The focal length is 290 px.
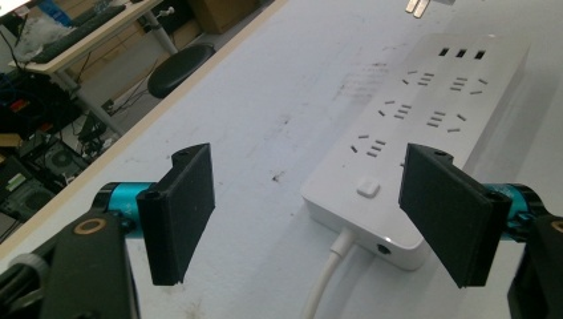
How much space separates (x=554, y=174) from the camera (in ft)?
0.610

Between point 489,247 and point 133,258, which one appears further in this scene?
point 133,258

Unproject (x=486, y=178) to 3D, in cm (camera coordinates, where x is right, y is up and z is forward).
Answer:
(14.2, -1.3, 19.9)

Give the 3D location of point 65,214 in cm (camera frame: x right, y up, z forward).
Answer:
(-25.8, -6.6, 34.1)

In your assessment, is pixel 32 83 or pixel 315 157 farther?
pixel 32 83

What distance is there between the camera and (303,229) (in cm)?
22.2

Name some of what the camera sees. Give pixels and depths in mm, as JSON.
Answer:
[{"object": "strip", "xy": [424, 126], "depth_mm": 209}]

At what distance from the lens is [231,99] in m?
0.384

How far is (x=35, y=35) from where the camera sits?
127.4cm

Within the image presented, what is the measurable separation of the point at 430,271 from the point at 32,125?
262.8 centimetres

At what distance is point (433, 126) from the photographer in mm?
206

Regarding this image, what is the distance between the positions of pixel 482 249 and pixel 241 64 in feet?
1.392

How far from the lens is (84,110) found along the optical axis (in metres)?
2.277

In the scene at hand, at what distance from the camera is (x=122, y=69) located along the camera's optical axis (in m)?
1.725

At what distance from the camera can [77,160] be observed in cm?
137.6

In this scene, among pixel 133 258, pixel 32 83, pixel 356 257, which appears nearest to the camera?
pixel 356 257

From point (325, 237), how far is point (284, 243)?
3.2 cm

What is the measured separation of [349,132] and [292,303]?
13.2 cm
